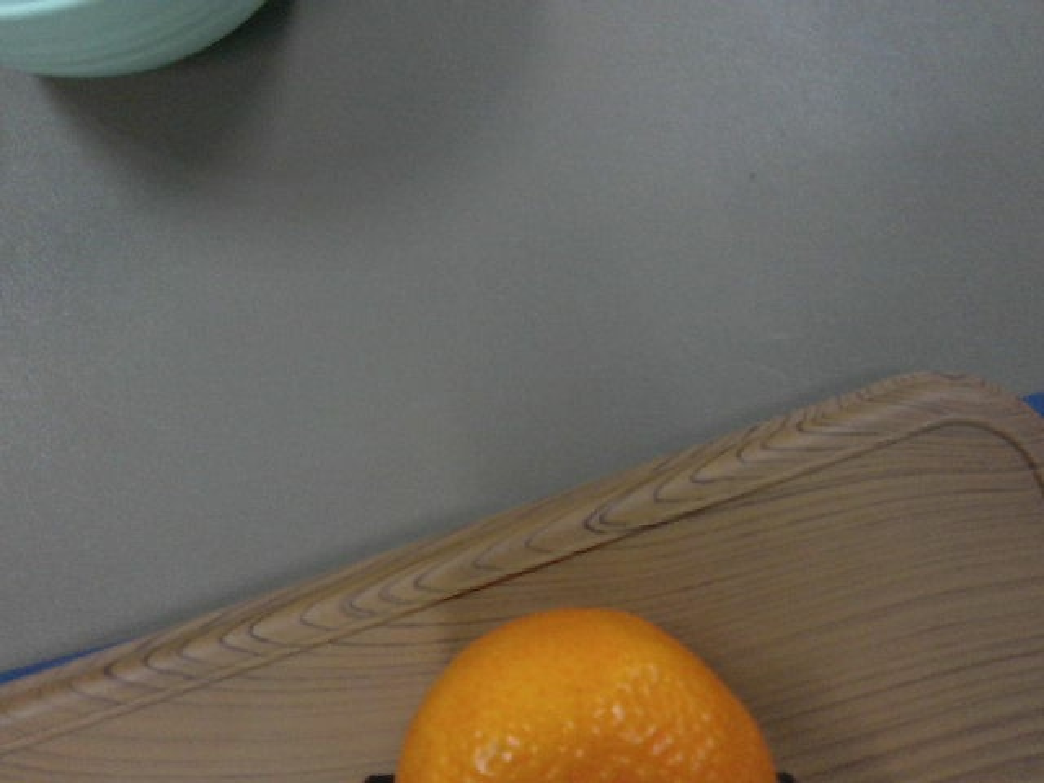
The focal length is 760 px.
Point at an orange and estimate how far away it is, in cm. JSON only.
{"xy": [566, 694], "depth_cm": 13.5}
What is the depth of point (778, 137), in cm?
21.2
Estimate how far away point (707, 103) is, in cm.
21.5
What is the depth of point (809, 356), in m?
0.20
